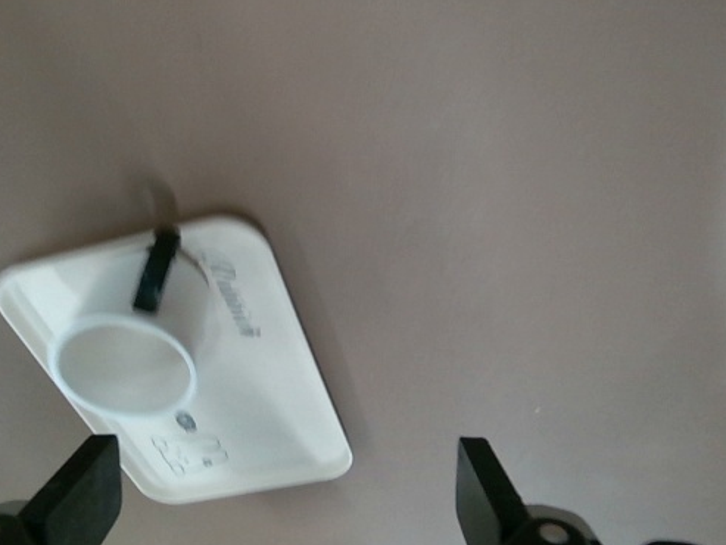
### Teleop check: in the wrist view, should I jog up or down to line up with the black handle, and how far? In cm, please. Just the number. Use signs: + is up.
4.7

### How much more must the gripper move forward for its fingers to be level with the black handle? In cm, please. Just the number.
20.0

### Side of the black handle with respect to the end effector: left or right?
left

